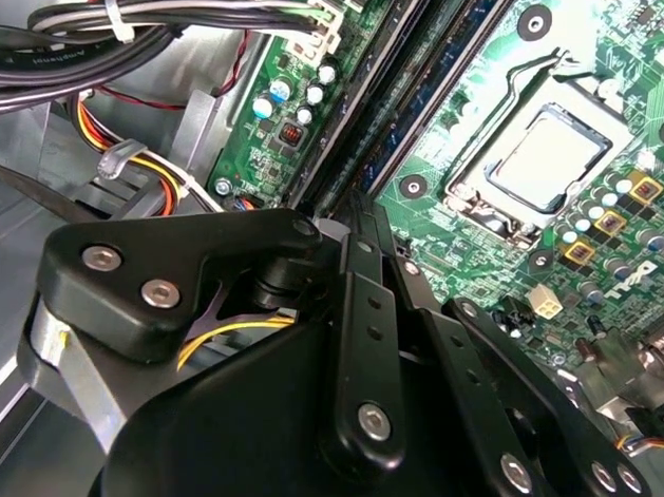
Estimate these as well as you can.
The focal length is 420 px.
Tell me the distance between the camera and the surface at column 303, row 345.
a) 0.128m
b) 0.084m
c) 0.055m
b
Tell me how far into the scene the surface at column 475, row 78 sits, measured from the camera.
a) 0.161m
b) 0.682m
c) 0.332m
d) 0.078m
a
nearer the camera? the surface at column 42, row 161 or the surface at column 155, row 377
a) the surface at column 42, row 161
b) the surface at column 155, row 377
b
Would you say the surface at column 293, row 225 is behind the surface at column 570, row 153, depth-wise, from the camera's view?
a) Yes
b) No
b
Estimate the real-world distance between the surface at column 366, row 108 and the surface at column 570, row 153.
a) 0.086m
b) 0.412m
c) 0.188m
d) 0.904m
a
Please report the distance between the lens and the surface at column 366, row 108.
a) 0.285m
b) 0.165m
b
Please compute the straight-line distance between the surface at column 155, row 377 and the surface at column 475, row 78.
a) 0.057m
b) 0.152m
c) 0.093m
b
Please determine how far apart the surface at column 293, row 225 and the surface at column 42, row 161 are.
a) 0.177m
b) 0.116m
b
